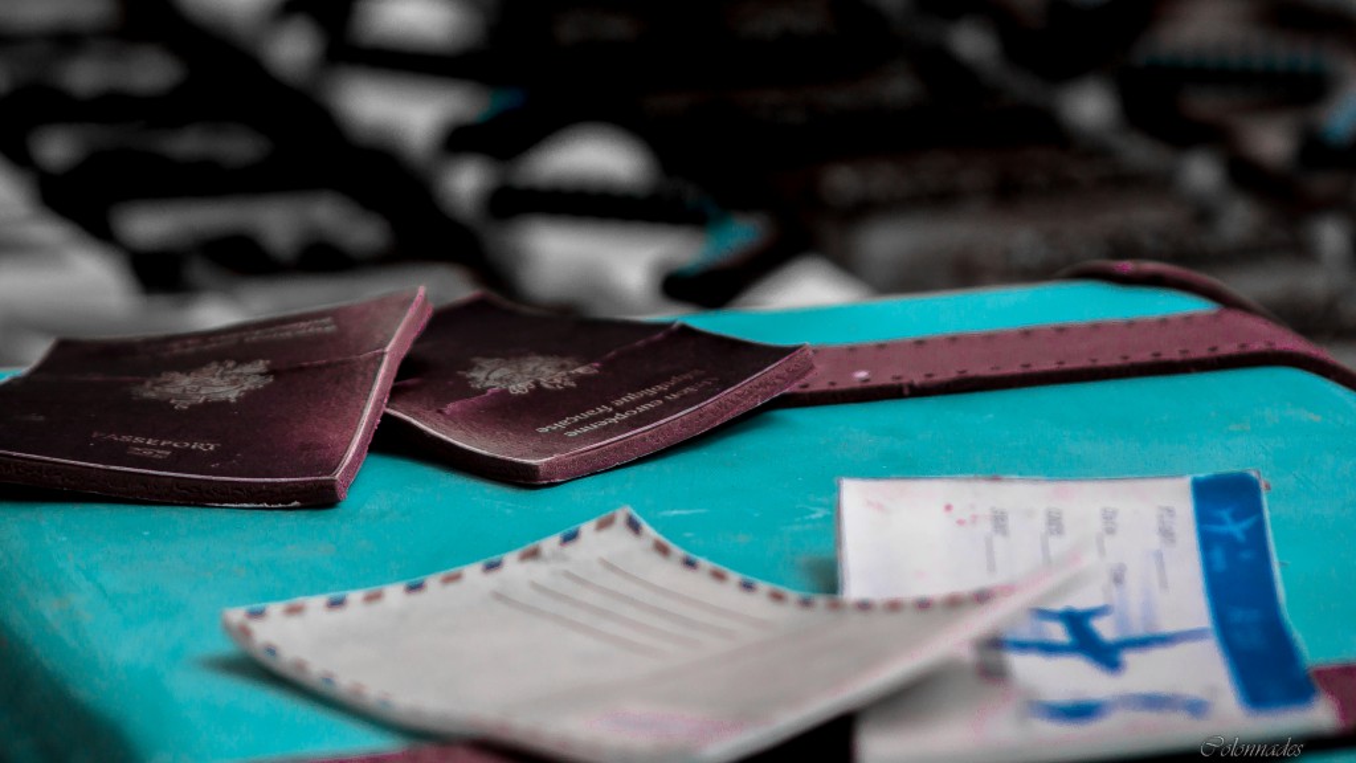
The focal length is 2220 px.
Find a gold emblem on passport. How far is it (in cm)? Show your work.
Pixel: (207, 383)
Endpoints: (133, 394), (270, 375)
Apparent span = √((270 − 133)² + (394 − 375)²) = 138 px
Physical span ≈ 2.8 cm
Distance = focal length × physical span / apparent span = 2220 × 2.8 / 138 = 45.0 cm
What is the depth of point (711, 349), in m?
0.457
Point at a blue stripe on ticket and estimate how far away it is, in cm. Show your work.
Pixel: (1246, 595)
Endpoints: (1217, 476), (1277, 709)
Apparent span = √((1277 − 1217)² + (709 − 476)²) = 241 px
Physical span ≈ 3.7 cm
Distance = focal length × physical span / apparent span = 2220 × 3.7 / 241 = 34.1 cm
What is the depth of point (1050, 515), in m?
0.369
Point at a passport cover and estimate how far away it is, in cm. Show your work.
Pixel: (574, 388)
Endpoints: (391, 396), (809, 368)
Apparent span = √((809 − 391)² + (396 − 368)²) = 419 px
Physical span ≈ 8.3 cm
Distance = focal length × physical span / apparent span = 2220 × 8.3 / 419 = 44.0 cm
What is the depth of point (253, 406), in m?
0.431
